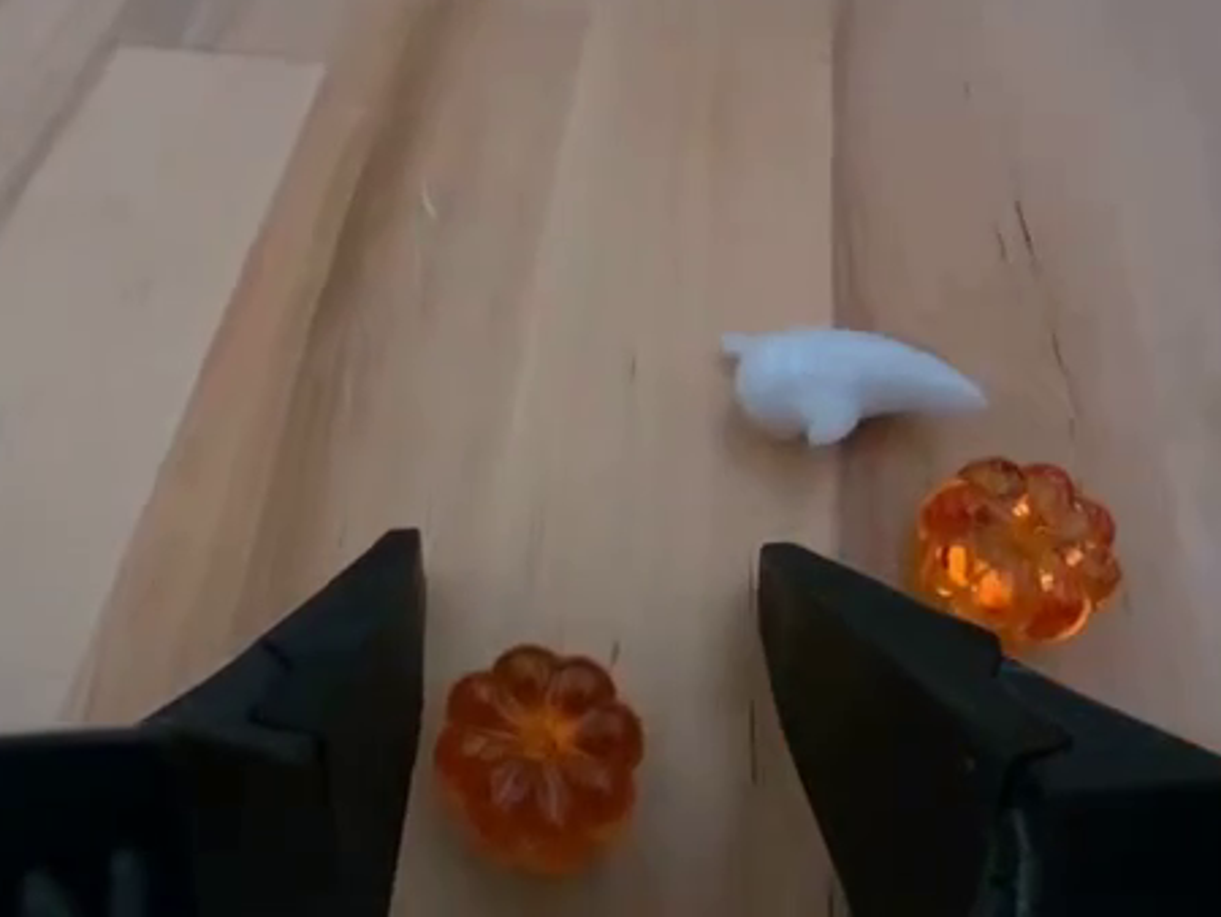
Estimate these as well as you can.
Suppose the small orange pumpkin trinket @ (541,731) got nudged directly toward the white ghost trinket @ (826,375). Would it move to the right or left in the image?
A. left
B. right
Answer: B
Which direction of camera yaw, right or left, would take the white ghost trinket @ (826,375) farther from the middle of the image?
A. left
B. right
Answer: A
